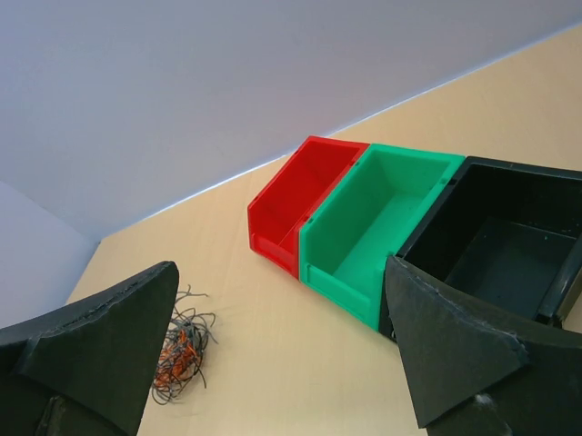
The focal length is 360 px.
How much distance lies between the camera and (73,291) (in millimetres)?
836

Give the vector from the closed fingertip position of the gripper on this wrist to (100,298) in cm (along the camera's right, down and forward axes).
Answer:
(-4.9, 0.3, -4.9)

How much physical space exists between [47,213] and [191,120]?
517 millimetres

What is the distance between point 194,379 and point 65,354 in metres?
0.42

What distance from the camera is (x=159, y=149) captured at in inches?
28.27

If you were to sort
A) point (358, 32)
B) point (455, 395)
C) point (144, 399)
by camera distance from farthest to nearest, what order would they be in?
point (358, 32) > point (144, 399) > point (455, 395)

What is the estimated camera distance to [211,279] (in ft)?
1.85

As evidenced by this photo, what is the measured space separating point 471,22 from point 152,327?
56.6 centimetres

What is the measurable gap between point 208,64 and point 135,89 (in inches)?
5.84

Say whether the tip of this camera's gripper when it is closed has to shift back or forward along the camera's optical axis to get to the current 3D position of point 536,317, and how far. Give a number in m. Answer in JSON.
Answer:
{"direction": "forward", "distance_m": 0.073}

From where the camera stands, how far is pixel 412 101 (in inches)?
22.57

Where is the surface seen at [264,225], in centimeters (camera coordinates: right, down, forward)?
(-4.0, 0.7, 50.2)

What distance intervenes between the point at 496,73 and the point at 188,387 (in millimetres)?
597

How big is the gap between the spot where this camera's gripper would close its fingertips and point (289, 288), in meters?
0.32

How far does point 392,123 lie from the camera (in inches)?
22.26

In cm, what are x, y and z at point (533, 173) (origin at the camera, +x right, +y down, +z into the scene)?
(19.5, -3.8, 28.8)

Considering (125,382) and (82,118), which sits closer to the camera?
(125,382)

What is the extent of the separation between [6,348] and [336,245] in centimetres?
37.2

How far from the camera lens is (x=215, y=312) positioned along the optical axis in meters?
0.51

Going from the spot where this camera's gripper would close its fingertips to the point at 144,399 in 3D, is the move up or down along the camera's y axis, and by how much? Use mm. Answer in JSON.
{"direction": "down", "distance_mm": 38}

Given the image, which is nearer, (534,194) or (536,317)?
(536,317)

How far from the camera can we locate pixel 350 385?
1.112 ft

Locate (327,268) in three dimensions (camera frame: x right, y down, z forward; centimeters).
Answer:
(4.1, 5.6, 42.4)

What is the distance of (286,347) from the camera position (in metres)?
0.41

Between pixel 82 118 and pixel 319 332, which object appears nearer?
pixel 319 332

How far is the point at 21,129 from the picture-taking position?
71.3 centimetres

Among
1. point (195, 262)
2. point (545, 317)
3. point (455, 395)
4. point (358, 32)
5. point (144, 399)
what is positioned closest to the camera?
point (455, 395)
